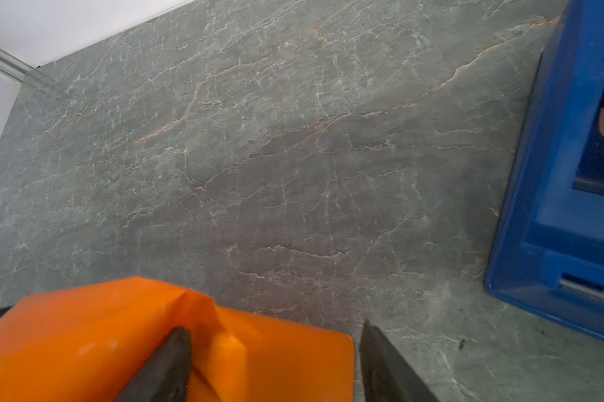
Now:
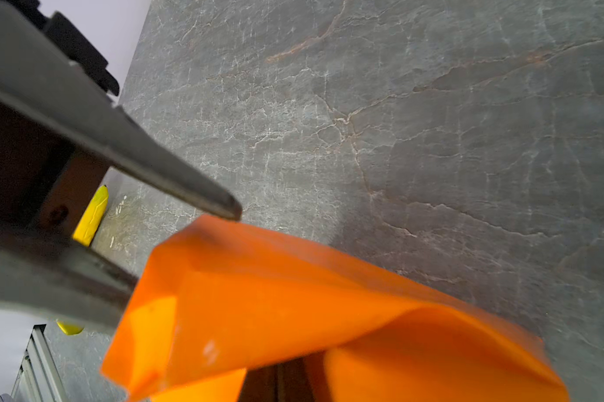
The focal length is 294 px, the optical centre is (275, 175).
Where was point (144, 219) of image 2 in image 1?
hidden
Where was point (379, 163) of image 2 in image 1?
[231, 220]
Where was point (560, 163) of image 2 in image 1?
[342, 198]
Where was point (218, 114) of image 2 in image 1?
[90, 199]
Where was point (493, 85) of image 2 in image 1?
[298, 148]
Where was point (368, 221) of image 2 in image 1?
[227, 273]
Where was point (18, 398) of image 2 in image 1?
out of view
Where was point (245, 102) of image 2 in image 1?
[116, 183]
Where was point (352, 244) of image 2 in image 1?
[217, 298]
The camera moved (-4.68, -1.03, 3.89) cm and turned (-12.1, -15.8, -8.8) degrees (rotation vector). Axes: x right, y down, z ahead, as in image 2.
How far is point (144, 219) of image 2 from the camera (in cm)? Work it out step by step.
Match in image 1: hidden, so can't triangulate
Depth ≈ 42.4 cm
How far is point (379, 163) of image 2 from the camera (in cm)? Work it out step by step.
Match in image 1: (231, 220)
Lens distortion: small
Without the rotation = (231, 220) rotated by (12.1, 15.8, 8.8) degrees = (311, 156)
Disparity in x = 311 - 379 = -68 px
Pixels from centre = 311 - 275 = 36 px
Depth = (focal length * move right - pixels from centre * move ahead) / disparity = (294 * (-4.68) - 36 * 3.89) / (-68) = (-1375.92 - 140.04) / (-68) = -1515.96 / (-68) = 22.3 cm
